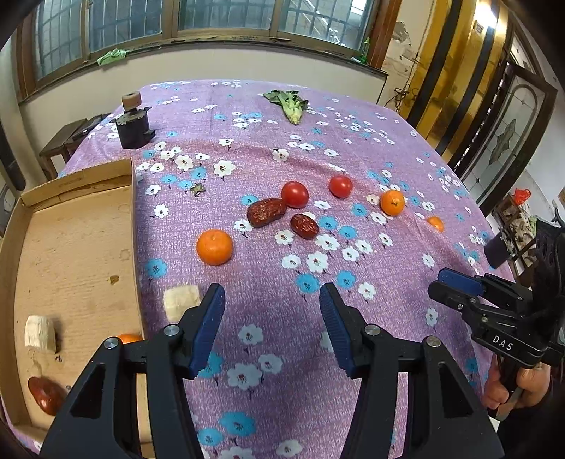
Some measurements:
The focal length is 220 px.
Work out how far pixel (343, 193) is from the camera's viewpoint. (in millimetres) 269 millimetres
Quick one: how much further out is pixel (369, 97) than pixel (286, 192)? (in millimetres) 937 millimetres
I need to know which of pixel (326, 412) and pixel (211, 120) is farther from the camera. pixel (211, 120)
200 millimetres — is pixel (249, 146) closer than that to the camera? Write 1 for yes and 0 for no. 0
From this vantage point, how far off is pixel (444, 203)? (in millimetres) 334 millimetres
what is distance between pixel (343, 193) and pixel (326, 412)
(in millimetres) 247 millimetres
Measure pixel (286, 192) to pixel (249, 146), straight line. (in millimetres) 106 millimetres
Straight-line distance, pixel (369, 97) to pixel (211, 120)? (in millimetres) 1333 millimetres
